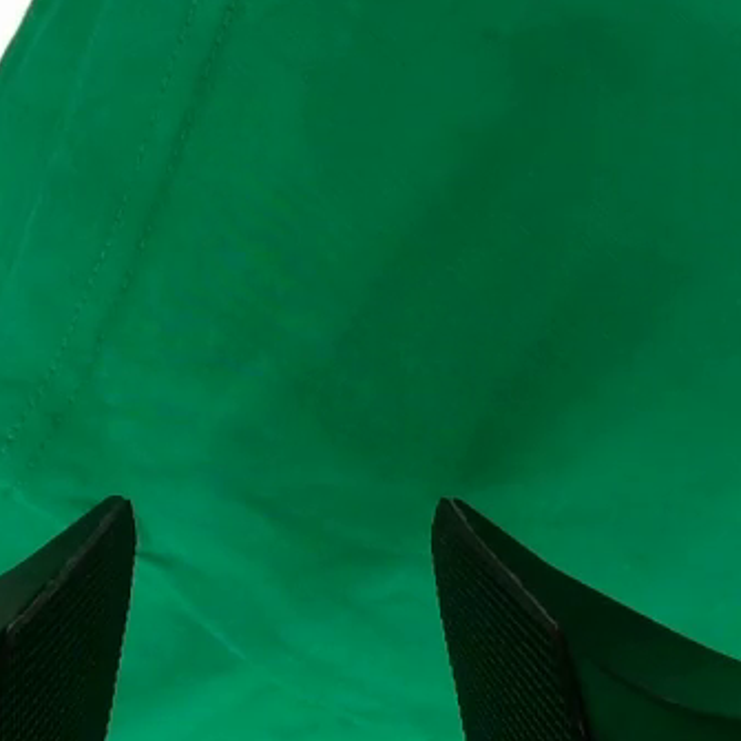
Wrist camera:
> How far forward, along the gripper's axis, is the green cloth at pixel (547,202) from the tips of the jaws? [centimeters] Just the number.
3.8
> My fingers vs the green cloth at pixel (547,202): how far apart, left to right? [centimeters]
4.5 right
